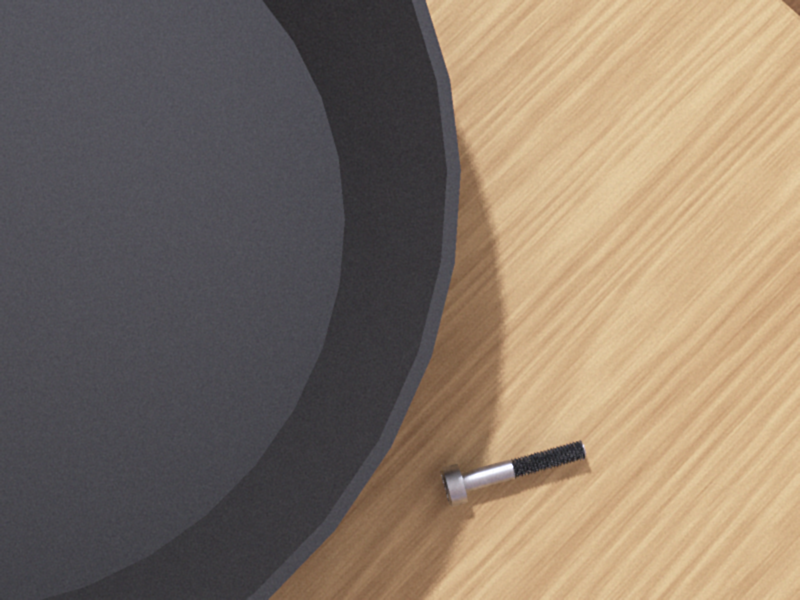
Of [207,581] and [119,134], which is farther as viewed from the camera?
[119,134]

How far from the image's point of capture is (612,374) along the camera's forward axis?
0.349 metres

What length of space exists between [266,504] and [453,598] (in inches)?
2.05

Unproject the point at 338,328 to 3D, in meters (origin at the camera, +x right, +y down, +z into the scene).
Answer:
(-0.015, 0.007, 0.342)

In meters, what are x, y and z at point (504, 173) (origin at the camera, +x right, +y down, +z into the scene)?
(0.026, -0.032, 0.359)

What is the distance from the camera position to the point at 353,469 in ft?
0.988

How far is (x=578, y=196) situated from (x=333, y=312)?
0.068 m

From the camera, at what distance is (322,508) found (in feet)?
0.988

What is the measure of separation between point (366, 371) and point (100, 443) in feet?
0.229

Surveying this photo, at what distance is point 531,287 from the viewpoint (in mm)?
353

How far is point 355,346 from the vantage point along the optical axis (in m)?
0.331

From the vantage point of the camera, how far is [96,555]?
337 millimetres

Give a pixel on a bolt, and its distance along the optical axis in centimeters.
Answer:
[506, 470], 33.7 centimeters

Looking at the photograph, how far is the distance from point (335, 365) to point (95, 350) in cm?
6.0

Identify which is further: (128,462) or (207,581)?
(128,462)

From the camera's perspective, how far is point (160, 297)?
349mm

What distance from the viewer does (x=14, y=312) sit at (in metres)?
0.348
